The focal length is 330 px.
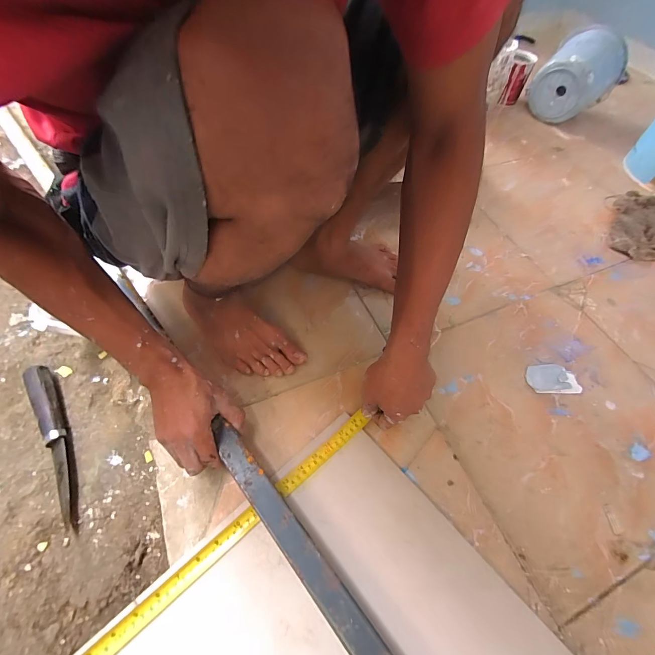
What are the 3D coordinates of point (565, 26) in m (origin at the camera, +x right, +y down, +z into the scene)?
(0.971, -1.226, 1.364)

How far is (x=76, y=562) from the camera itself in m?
0.406

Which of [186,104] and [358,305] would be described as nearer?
[186,104]

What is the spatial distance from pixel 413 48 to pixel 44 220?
1.302 ft

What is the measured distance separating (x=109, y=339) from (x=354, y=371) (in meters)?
0.349

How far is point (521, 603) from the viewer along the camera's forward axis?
40.6cm

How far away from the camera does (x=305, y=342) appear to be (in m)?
0.585

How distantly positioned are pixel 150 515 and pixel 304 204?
44.5cm

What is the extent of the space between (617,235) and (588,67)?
568mm

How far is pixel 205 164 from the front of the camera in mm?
197

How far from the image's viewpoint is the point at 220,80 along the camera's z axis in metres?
0.167

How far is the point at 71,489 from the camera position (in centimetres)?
43.6

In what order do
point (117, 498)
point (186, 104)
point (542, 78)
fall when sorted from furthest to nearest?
point (542, 78)
point (117, 498)
point (186, 104)

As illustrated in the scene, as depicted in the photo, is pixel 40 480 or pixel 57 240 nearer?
pixel 57 240

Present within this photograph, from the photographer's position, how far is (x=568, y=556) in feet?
1.415

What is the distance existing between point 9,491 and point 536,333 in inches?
33.82

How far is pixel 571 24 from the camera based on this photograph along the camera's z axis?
4.422 feet

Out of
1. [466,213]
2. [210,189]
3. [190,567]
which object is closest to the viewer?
[210,189]

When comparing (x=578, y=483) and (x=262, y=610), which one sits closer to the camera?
(x=262, y=610)

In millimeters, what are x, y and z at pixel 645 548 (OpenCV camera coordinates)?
(422, 293, 445)

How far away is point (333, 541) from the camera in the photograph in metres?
0.422

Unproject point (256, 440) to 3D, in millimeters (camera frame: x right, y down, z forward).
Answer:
(-103, 165, 486)

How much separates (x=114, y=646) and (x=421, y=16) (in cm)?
65.6
